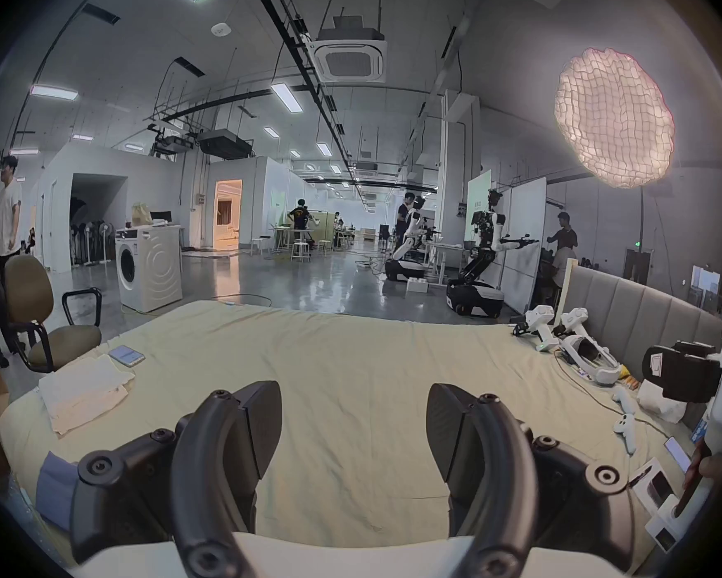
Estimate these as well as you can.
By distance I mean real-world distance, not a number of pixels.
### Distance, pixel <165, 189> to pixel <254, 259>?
3.91 m

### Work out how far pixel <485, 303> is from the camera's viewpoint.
2.47 m

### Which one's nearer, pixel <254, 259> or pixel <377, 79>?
Pixel <377, 79>

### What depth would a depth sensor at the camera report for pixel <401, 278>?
3.97 m

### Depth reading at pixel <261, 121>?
5.33 m

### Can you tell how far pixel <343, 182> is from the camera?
6.72 m

